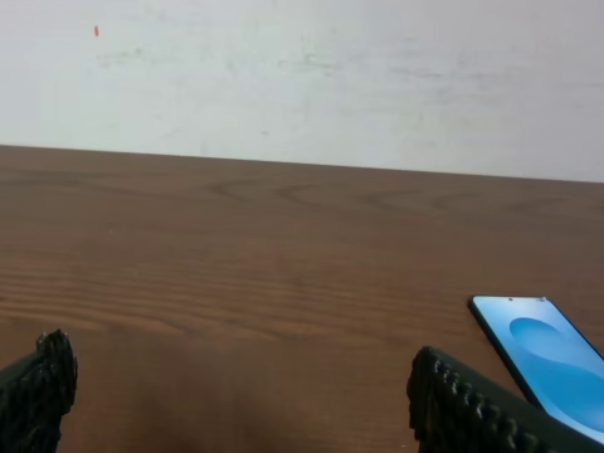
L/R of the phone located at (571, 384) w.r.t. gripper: Right.
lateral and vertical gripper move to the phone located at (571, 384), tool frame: Right by 23.8 cm, then down by 15.8 cm.
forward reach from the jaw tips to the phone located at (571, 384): 14.2 cm.
